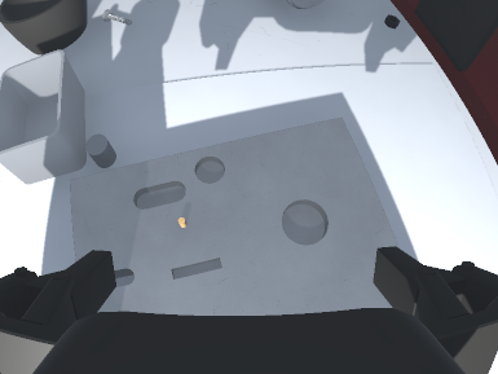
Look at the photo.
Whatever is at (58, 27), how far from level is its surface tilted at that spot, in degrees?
77°.
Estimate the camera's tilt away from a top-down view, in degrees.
23°.
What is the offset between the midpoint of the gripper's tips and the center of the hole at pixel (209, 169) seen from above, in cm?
8 cm.
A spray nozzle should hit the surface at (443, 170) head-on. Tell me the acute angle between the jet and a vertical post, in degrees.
0°.
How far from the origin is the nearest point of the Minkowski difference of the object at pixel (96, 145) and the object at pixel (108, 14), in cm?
15 cm.
